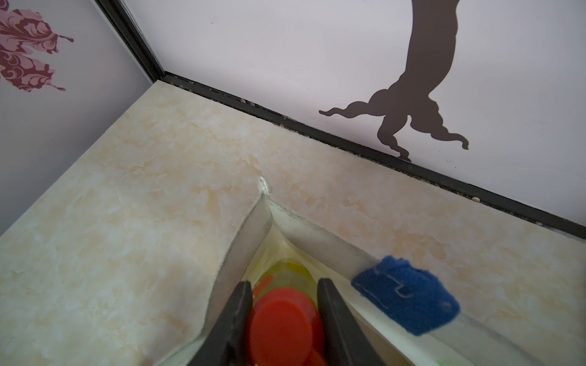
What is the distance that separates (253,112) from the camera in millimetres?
466

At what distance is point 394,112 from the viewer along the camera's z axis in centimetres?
34.8

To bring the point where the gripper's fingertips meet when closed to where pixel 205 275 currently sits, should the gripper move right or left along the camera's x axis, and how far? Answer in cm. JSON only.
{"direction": "left", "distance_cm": 12.5}

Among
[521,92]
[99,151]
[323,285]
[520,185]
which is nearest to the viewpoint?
[323,285]

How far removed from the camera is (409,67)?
28.7cm

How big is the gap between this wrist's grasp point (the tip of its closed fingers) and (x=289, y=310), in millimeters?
26

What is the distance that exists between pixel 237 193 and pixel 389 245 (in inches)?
10.46

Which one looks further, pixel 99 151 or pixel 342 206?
pixel 99 151

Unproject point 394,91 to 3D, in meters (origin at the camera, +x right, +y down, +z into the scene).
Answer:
(0.172, -0.123, 0.322)

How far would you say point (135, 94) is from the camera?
531mm

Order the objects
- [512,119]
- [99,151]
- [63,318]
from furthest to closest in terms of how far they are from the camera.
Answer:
[99,151], [63,318], [512,119]

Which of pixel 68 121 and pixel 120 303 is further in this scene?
pixel 68 121

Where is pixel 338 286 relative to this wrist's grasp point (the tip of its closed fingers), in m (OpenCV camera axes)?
(0.032, 0.014, 0.033)

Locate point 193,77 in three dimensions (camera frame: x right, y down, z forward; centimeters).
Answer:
(-23.2, -23.2, 52.0)

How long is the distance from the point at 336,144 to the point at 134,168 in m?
0.408

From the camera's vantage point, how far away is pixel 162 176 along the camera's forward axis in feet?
1.307

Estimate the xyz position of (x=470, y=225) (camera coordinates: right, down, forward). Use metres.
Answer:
(0.293, 0.073, 0.325)

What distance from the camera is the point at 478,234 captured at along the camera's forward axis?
12.54 inches

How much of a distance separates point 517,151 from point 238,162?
0.450m

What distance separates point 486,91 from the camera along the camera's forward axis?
26.9cm

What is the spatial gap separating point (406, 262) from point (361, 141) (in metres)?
0.356

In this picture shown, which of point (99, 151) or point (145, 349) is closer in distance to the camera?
point (145, 349)

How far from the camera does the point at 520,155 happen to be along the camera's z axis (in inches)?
12.15

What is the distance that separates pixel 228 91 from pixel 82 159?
335mm

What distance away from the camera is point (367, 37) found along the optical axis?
0.282m

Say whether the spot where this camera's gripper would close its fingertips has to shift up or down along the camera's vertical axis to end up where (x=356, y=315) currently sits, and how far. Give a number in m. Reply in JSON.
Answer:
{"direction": "down", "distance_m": 0.042}

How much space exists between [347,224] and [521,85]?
271 millimetres
